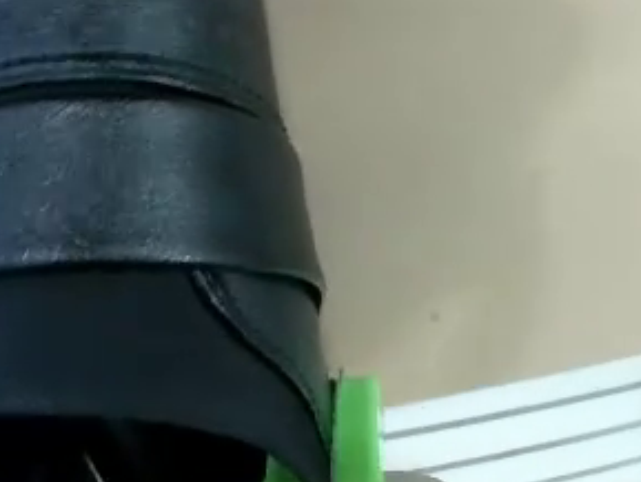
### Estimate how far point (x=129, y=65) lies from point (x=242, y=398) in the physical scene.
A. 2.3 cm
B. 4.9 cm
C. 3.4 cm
B

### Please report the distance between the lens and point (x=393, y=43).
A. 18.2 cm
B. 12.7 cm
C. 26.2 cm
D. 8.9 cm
A

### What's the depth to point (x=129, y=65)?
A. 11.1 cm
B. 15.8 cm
A

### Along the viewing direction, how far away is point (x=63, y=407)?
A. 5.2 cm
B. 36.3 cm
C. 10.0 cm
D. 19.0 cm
C

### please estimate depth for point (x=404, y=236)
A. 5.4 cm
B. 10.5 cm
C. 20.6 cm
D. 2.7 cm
C

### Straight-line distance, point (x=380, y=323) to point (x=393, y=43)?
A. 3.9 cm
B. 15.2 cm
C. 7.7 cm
C

